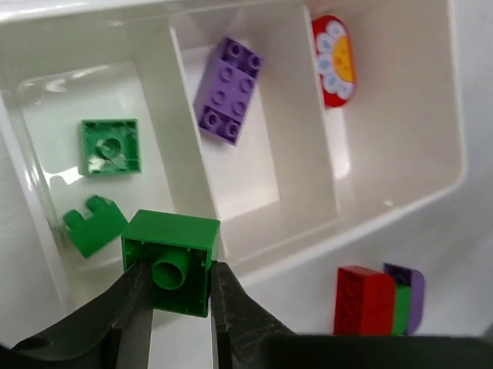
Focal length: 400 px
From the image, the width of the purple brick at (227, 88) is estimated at 3 centimeters.
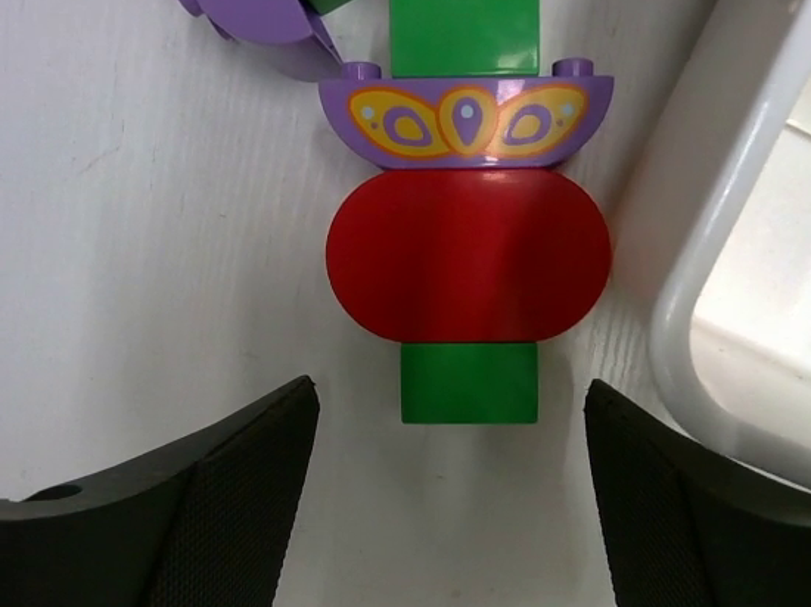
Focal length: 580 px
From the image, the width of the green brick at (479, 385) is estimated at 2 centimeters.
